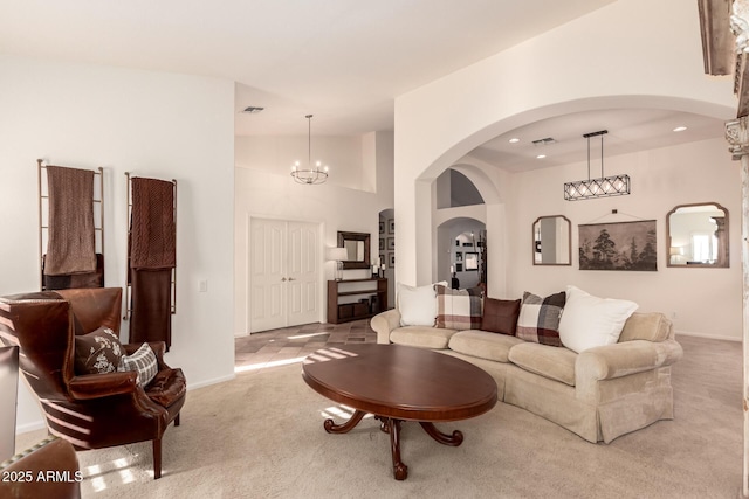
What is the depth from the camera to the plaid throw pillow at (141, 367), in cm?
250.0
